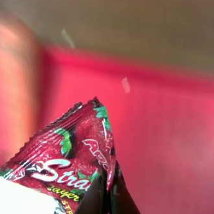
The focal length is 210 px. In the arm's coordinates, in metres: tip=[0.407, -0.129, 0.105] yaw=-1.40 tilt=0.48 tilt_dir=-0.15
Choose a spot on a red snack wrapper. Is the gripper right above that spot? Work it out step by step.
Red snack wrapper: at (72, 157)
Going straight down, the gripper lands at: (90, 145)
Gap right in the image ≈ -0.016 m
Gap up in the image ≈ 0.011 m, after correcting for the viewing angle (in raw pixels, the point is below the landing spot)
Image right, in the arm's axes = (cos(yaw), sin(yaw)) = (cos(-1.40), sin(-1.40)) = (0.170, -0.985)
Image up, in the arm's axes = (-sin(yaw), cos(yaw)) = (0.985, 0.170)
Move = gap right × image right + gap up × image up = -0.016 × (0.170, -0.985) + 0.011 × (0.985, 0.170) = (0.008, 0.018) m
Target = tip + move = (0.407, -0.129) + (0.008, 0.018) = (0.415, -0.111) m
Length of the move = √(0.008² + 0.018²) = 0.01970 m
Lined up (within 0.02 m)? 0.01970 < 0.02, so yes
